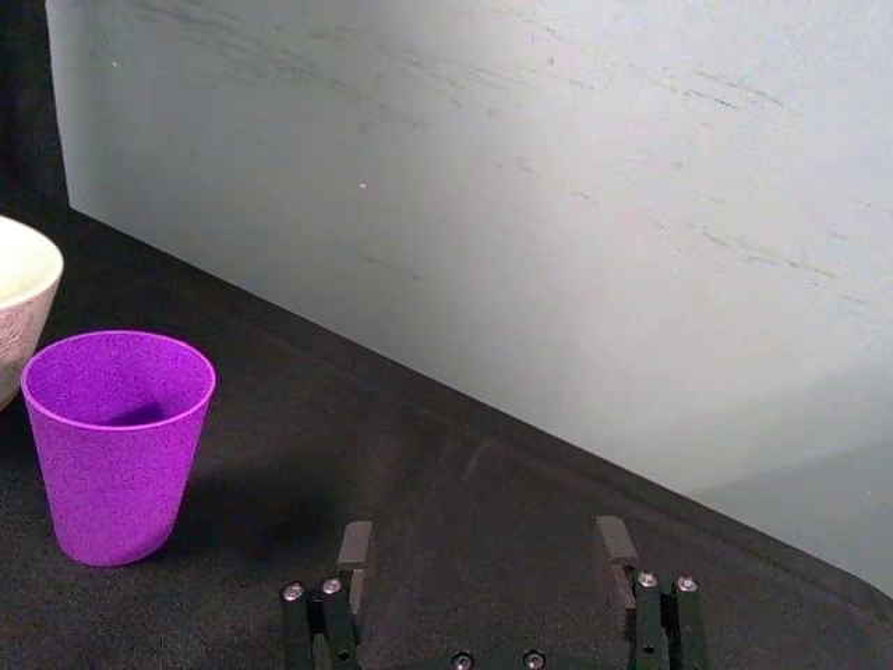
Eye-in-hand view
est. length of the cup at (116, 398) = 9.6 centimeters
